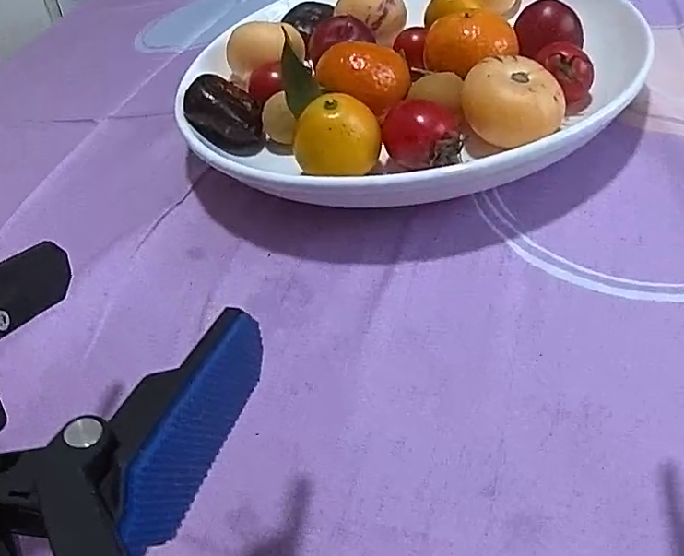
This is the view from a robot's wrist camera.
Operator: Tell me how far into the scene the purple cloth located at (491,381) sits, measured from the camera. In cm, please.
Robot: 17.6cm
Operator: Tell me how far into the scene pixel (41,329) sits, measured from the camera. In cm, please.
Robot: 23.8cm
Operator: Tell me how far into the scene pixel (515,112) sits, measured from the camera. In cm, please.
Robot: 21.4cm
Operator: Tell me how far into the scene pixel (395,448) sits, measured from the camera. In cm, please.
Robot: 16.9cm
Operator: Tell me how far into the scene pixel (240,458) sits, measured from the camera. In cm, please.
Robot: 17.8cm
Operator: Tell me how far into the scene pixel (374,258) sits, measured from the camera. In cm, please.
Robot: 22.5cm
